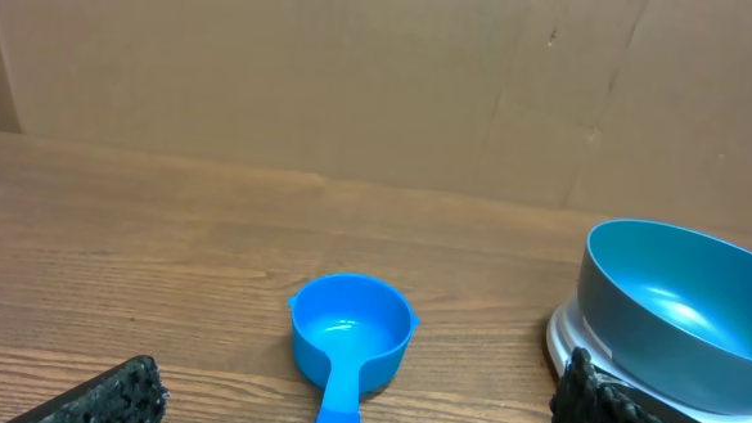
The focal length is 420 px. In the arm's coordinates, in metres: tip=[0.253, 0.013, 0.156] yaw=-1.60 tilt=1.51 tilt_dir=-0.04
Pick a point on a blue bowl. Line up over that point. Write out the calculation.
Blue bowl: pixel (681, 313)
Spot straight below the gripper: below the image
Gap right in the image ≈ 0.297 m
Gap up in the image ≈ 0.214 m
Image right, in the arm's axes = (cos(yaw), sin(yaw)) = (cos(-1.60), sin(-1.60)) = (-0.029, -1.000)
Image up, in the arm's axes = (-sin(yaw), cos(yaw)) = (1.000, -0.029)
Move = gap right * image right + gap up * image up = 0.297 * (-0.029, -1.000) + 0.214 * (1.000, -0.029) = (0.205, -0.303) m
Goal = tip + move = (0.253, 0.013) + (0.205, -0.303) = (0.458, -0.290) m
Distance to move = sqrt(0.205^2 + (-0.303)^2) = 0.366 m
Lined up before moving (within 0.02 m)? 0.366 >= 0.02, so no
